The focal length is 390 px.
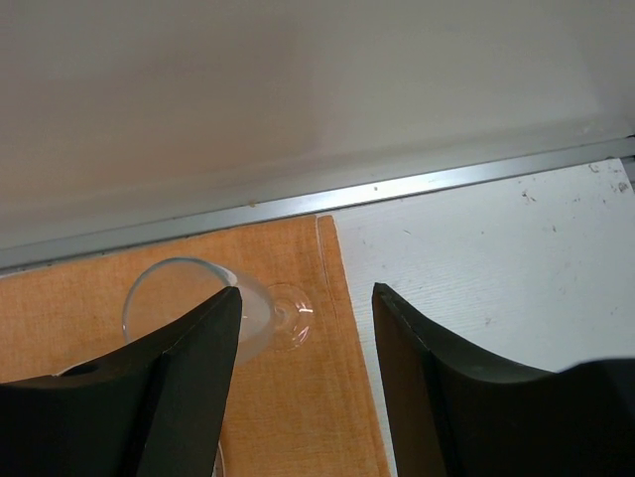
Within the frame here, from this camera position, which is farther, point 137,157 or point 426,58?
point 137,157

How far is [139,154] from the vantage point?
10.98 inches

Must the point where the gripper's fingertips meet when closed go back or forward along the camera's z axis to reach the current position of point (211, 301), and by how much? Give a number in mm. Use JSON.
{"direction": "back", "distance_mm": 26}

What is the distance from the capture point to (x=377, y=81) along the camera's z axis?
24.4 cm

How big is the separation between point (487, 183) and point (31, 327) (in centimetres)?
48.3

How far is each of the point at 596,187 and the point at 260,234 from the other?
357 mm

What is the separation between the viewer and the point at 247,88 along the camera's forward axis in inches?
9.04

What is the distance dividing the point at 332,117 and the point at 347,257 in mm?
162

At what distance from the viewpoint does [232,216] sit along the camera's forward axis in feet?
1.351

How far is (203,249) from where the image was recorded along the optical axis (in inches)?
15.25

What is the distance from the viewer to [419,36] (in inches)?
8.31

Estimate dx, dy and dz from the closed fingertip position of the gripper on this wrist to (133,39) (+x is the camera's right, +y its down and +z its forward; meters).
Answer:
(-0.081, -0.112, 0.030)

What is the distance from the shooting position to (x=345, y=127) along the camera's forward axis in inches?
11.46

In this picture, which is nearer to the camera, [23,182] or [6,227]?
[23,182]

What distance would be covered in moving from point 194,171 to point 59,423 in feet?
0.949

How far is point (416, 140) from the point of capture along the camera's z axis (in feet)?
1.102

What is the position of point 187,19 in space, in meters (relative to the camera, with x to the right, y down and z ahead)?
(-0.059, -0.099, 0.174)

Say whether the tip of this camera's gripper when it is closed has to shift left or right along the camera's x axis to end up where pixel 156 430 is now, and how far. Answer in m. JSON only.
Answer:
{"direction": "left", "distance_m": 0.025}

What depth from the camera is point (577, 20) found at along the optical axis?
0.222m

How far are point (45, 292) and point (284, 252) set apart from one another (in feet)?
0.789

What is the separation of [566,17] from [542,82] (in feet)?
0.214

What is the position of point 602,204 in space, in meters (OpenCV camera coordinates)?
(0.297, -0.039, 0.407)

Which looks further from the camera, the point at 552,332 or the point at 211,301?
the point at 552,332

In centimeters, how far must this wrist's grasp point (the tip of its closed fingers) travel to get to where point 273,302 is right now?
23.0

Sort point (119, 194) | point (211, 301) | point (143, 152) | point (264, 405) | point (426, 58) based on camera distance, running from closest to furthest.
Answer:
point (211, 301) < point (426, 58) < point (143, 152) < point (119, 194) < point (264, 405)

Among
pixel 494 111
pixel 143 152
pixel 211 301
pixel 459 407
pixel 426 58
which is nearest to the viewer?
pixel 459 407

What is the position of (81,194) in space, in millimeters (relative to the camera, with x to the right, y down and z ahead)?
(-197, -39, 322)
